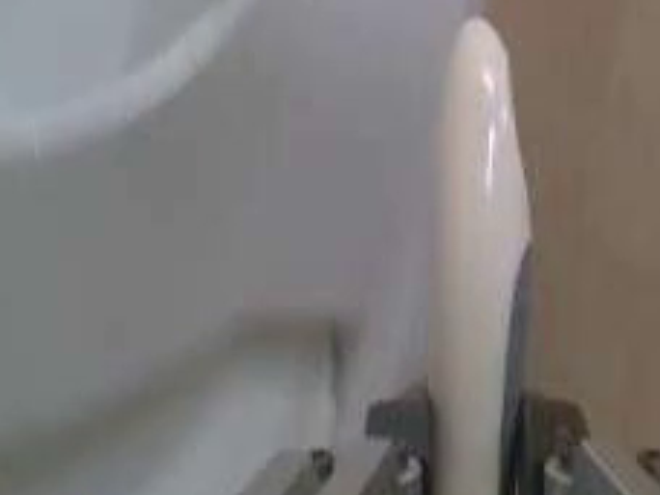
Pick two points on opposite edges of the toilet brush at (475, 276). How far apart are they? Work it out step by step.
Real span ≈ 1.9 cm
Opposite edges: (433, 274), (526, 280)
Span in pixels = √((526 - 433)² + (280 - 274)²) = 93 px
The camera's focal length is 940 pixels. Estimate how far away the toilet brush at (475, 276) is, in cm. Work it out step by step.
Distance from the camera = focal length × real span / span in pixels = 940 × 1.9 / 93 = 19.2 cm
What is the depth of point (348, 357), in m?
0.337
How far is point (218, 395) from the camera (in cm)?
30.0
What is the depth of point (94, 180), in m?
0.247
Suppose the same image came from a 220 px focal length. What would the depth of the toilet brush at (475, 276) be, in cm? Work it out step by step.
Distance from the camera = focal length × real span / span in pixels = 220 × 1.9 / 93 = 4.5 cm
